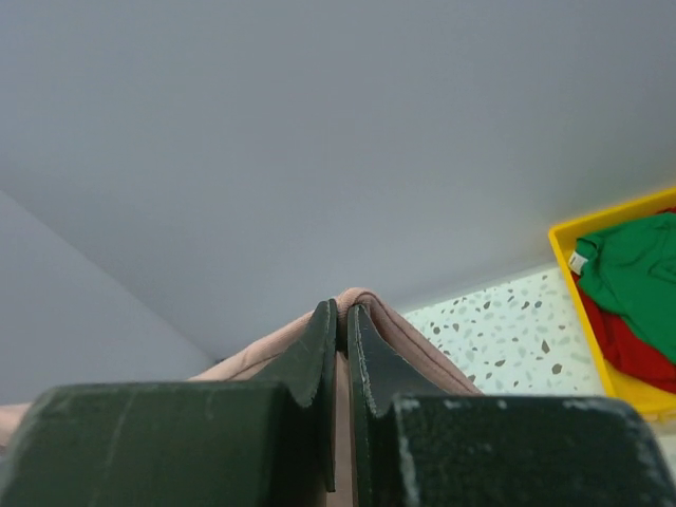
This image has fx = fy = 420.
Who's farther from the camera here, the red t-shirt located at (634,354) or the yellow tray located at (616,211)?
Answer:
The yellow tray.
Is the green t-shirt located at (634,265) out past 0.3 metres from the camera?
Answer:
Yes.
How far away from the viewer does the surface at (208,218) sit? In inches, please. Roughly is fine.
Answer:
33 inches.
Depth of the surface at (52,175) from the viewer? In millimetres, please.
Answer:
811 millimetres.
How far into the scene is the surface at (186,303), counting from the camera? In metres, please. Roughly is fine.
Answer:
1.04 metres.
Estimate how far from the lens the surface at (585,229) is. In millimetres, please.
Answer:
753 millimetres.
